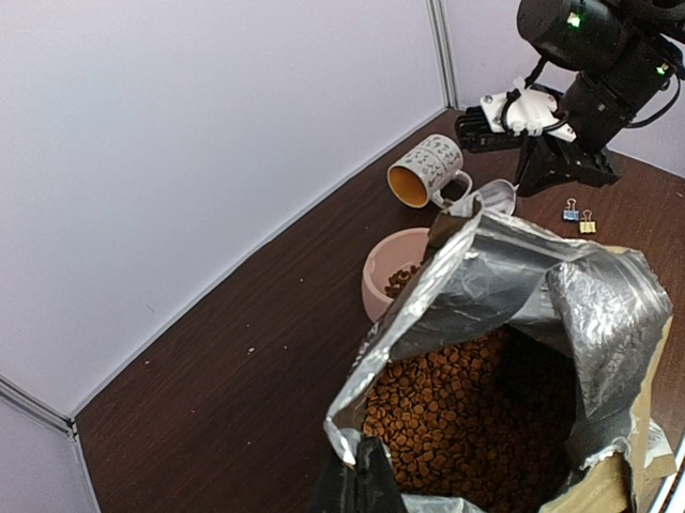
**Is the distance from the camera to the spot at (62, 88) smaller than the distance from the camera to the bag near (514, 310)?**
no

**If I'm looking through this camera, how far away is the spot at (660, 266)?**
approximately 40 cm

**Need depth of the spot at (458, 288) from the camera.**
approximately 17 cm

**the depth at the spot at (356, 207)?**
approximately 66 cm

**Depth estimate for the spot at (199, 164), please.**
approximately 54 cm

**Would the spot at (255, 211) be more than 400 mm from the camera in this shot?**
yes

